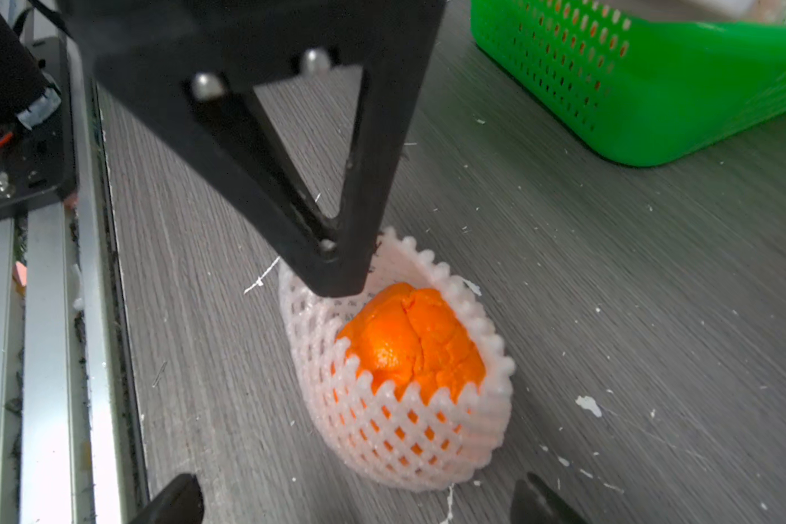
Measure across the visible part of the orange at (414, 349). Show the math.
Real size ~ 3.3 cm
Endpoints: (373, 375), (459, 321)
Size in pixels = sqrt((459 - 373)**2 + (375 - 321)**2) = 102 px
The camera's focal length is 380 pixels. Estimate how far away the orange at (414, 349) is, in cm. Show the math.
Depth = focal length * real size / size in pixels = 380 * 3.3 / 102 = 12.3 cm
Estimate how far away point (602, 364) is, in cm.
17.9
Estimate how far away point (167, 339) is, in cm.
19.7
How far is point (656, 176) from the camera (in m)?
0.238
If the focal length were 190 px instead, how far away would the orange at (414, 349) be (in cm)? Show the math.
Depth = focal length * real size / size in pixels = 190 * 3.3 / 102 = 6.1 cm
